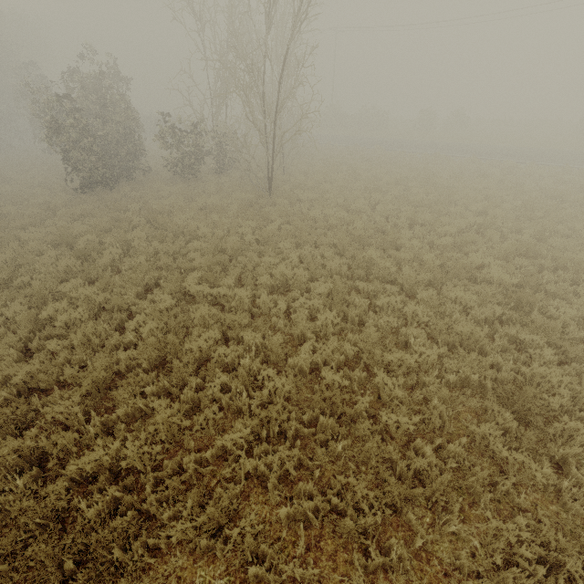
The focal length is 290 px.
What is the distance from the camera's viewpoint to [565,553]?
10.2 ft

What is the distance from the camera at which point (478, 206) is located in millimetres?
12602

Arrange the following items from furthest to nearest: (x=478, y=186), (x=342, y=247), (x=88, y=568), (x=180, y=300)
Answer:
(x=478, y=186), (x=342, y=247), (x=180, y=300), (x=88, y=568)

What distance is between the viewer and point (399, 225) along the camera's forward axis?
39.6 ft

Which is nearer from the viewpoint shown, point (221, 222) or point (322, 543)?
point (322, 543)

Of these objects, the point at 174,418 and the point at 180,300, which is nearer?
the point at 174,418

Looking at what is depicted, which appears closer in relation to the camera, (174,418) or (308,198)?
(174,418)

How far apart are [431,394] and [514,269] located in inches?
224

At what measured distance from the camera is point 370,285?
771cm

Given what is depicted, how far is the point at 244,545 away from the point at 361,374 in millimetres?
3131

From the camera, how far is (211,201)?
14570 mm

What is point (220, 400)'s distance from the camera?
17.7 feet

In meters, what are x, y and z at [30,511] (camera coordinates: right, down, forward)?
(-3.28, 2.75, 3.66)

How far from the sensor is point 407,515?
12.4 feet

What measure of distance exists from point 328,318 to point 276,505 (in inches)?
143

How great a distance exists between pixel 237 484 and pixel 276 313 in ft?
13.1

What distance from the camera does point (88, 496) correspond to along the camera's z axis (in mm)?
3998

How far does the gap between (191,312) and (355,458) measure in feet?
16.6

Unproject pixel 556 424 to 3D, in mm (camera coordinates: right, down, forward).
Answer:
(3972, 1996, 4391)

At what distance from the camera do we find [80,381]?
573 cm

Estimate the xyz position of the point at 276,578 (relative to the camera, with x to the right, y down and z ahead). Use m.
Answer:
(-0.17, 3.29, 3.35)

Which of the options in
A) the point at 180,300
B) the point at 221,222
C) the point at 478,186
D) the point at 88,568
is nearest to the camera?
the point at 88,568
